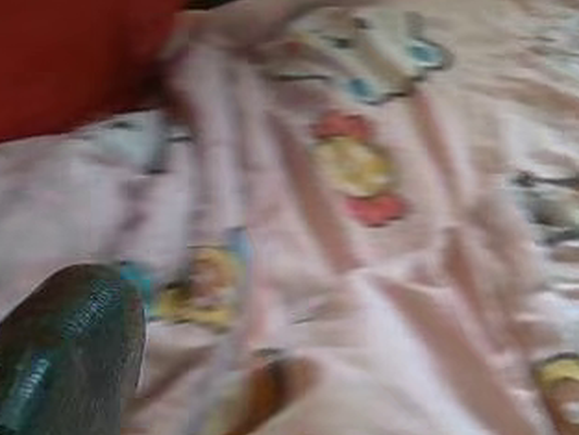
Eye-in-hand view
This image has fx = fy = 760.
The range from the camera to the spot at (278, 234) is 51.6 centimetres.
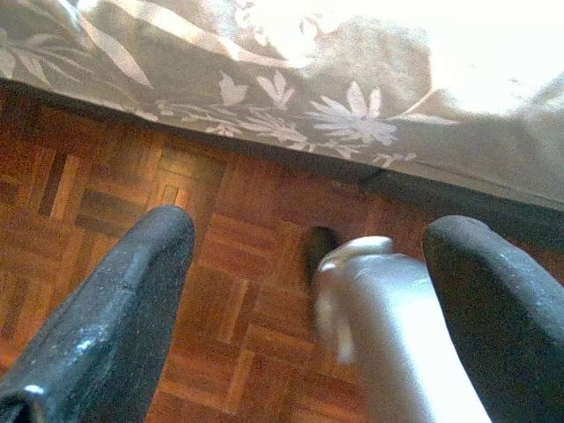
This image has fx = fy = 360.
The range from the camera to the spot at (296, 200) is 67.1 centimetres.
